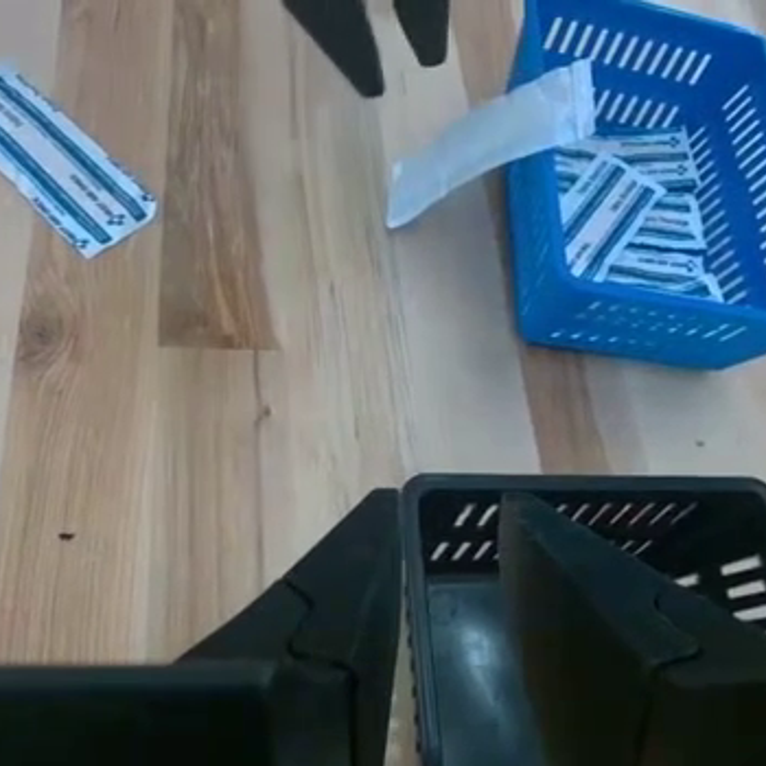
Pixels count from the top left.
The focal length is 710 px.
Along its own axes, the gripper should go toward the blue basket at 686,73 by 12.3 cm to the right and 7.9 cm up.
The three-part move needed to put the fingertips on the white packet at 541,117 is 4.2 cm to the right, 5.9 cm up and 16.0 cm forward.
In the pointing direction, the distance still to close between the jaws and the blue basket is 24.9 cm.
